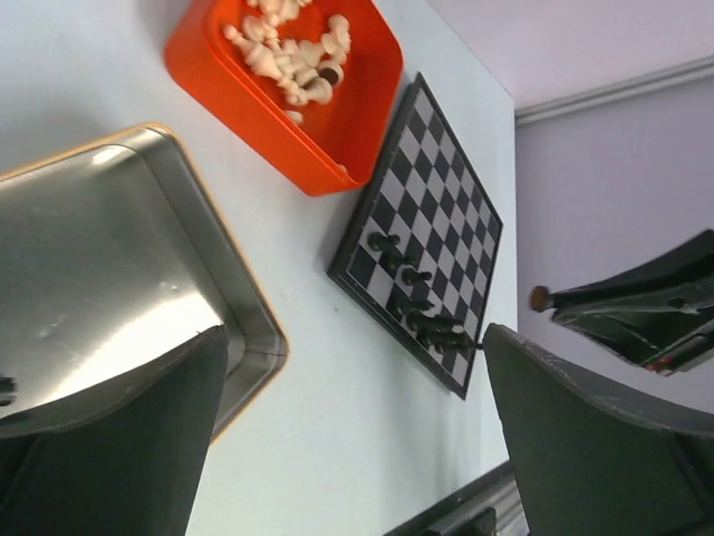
Quick question: the metal tin at (123,265) or the black pawn at (409,276), which is closer to the gripper's fingertips? metal tin
When the board at (425,195) is moved to the metal tin at (123,265), does it go right or left in the photo? left
If someone dragged the board at (425,195) to the metal tin at (123,265), would that drag bring the object closer to the camera or farther from it? closer
The board at (425,195) remains still. In the picture, must the black pawn at (409,276) travel down or up to get to it? up
